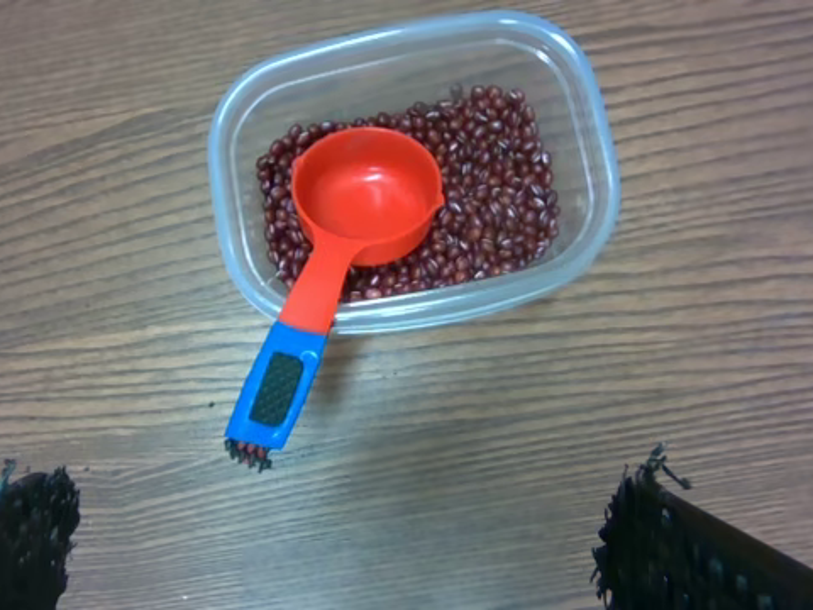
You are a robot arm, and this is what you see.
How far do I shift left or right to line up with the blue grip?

left 2.0 centimetres

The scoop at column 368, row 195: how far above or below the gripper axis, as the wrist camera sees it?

up 0.9 centimetres

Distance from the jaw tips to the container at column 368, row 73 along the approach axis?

about 18.4 centimetres

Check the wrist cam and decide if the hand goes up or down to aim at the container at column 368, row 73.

up

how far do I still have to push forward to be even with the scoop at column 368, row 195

about 18.7 centimetres

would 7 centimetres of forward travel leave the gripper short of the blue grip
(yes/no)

yes

